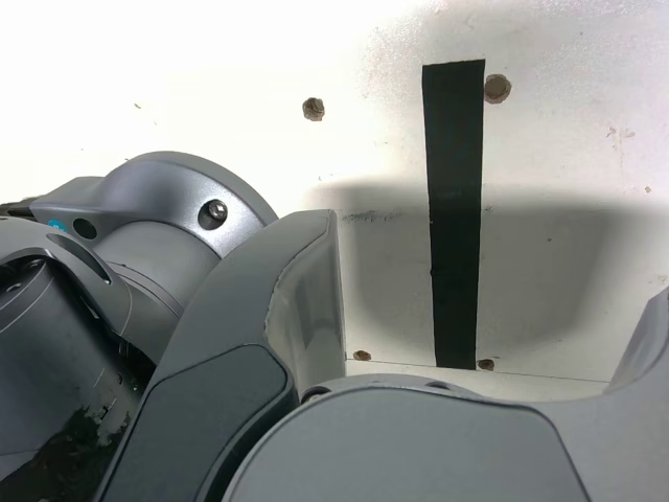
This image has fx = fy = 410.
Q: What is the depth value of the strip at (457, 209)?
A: 0.163 m
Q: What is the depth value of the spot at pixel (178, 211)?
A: 0.172 m
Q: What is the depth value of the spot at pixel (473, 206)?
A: 0.160 m
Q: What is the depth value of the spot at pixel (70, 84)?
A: 0.174 m
